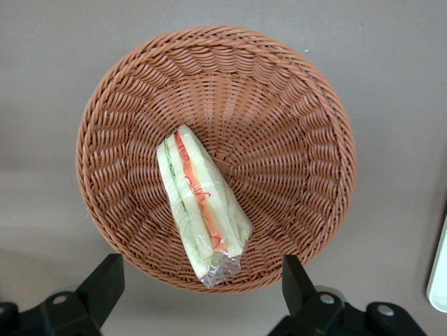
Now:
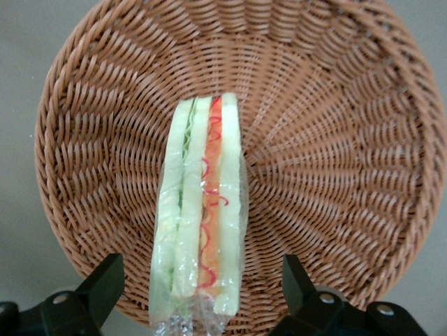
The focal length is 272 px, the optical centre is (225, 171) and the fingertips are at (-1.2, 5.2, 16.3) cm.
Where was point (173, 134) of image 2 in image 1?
[162, 170]
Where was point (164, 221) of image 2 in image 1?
[180, 223]
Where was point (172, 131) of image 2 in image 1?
[162, 168]
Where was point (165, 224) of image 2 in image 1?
[181, 224]
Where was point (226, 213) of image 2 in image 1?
[212, 201]
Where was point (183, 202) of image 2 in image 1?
[186, 207]
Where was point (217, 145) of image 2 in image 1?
[189, 163]
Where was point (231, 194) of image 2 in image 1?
[209, 188]
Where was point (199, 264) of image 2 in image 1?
[208, 236]
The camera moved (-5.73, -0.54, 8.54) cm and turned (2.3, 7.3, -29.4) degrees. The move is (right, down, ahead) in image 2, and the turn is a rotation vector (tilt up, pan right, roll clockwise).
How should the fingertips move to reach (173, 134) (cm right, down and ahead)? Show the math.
In image 1: (162, 170)
Lens distortion: small
Corrected for the turn = (162, 170) rotated by (-2.3, -7.3, 29.4) degrees = (132, 140)
Shift in x = 132 − 173 = -41 px
Pixels from centre = 132 − 225 = -93 px
Depth = (focal length × move right − pixels from centre × move ahead) ÷ shift = (272 × (-5.73) − (-93) × 8.54) ÷ (-41) = (-1558.56 − (-794.22)) ÷ (-41) = -764.34 ÷ (-41) = 18.6 cm
Right of the camera = (x − centre x) × depth ÷ focal length = (173 − 225) × 18.6 ÷ 272 = -3.6 cm
Down from the camera = (y − centre y) × depth ÷ focal length = (134 − 171) × 18.6 ÷ 272 = -2.5 cm
Offset = (right, down, depth) − fingertips = (-3.6, -2.5, 18.6) − (-1.2, 5.2, 16.3) = (-2.4, -7.7, 2.3) cm
Between the fingers? no
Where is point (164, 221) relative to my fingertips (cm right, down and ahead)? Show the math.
In image 1: (180, 223)
Lens distortion: small
Corrected for the turn = (180, 223) rotated by (-2.3, -7.3, 29.4) degrees = (121, 197)
Shift in x = 121 − 164 = -43 px
Pixels from centre = 121 − 225 = -104 px
Depth = (focal length × move right − pixels from centre × move ahead) ÷ shift = (272 × (-5.73) − (-104) × 8.54) ÷ (-43) = (-1558.56 − (-888.16)) ÷ (-43) = -670.4 ÷ (-43) = 15.6 cm
Right of the camera = (x − centre x) × depth ÷ focal length = (164 − 225) × 15.6 ÷ 272 = -3.5 cm
Down from the camera = (y − centre y) × depth ÷ focal length = (221 − 171) × 15.6 ÷ 272 = 2.9 cm
Offset = (right, down, depth) − fingertips = (-3.5, 2.9, 15.6) − (-1.2, 5.2, 16.3) = (-2.3, -2.3, -0.7) cm
Between the fingers? no
